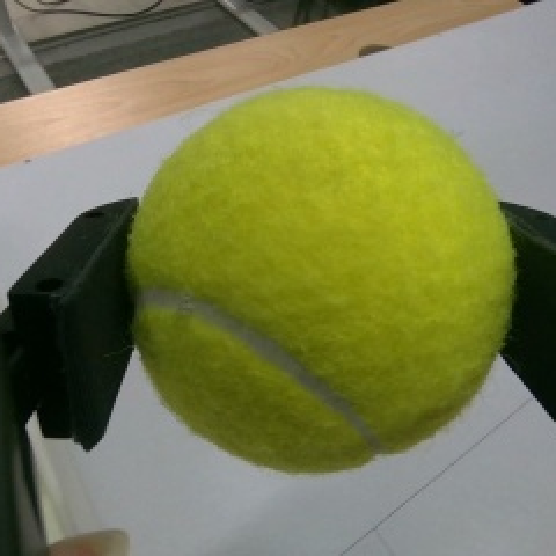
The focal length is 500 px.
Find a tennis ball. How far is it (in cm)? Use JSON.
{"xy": [320, 251], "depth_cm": 7.2}
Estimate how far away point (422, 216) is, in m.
0.07
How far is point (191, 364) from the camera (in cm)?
8.2
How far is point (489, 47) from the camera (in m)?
0.49
